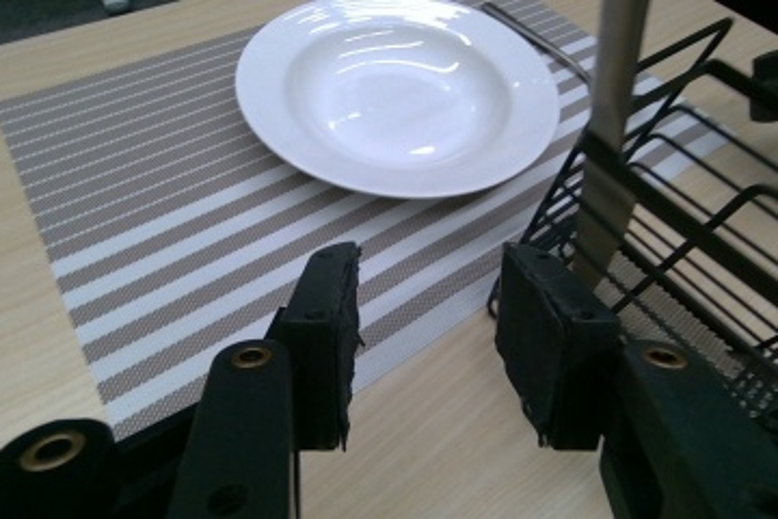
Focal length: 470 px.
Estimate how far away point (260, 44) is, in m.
0.32
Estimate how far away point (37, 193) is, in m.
0.28
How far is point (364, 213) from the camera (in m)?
0.29
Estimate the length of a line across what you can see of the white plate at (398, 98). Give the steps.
Real size ≈ 20.3 cm
Opposite edges: (238, 99), (556, 99)
Size in the image = 556 − 238 = 318 px
